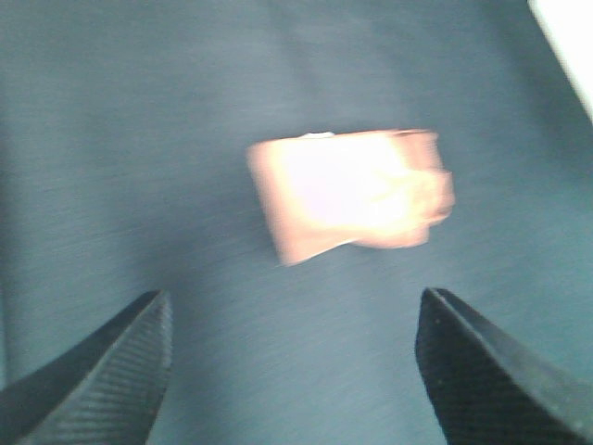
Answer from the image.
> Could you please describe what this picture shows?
A blurry, overexposed, pale peach object with an irregular outline lies on a dark blue-grey surface, with two dark gripper fingers visible at the bottom corners.
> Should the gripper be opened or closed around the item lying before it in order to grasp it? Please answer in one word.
Closed
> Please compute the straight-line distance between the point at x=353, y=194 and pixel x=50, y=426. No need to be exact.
approx. 405 mm
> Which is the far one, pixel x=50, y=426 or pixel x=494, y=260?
pixel x=494, y=260
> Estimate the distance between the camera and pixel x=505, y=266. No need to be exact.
approx. 479 mm
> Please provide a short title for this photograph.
Pale Object on Dark Surface
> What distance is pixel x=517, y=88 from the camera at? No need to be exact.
approx. 528 mm
